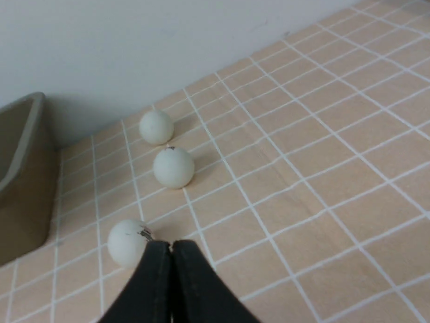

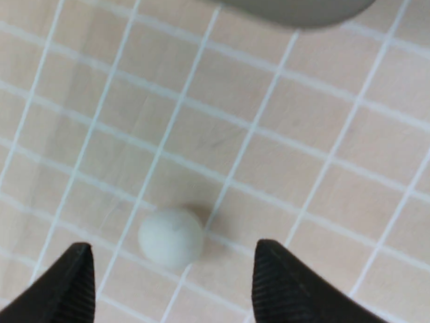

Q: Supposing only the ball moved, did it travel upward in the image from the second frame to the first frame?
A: yes
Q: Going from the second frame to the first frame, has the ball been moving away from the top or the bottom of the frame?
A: the bottom
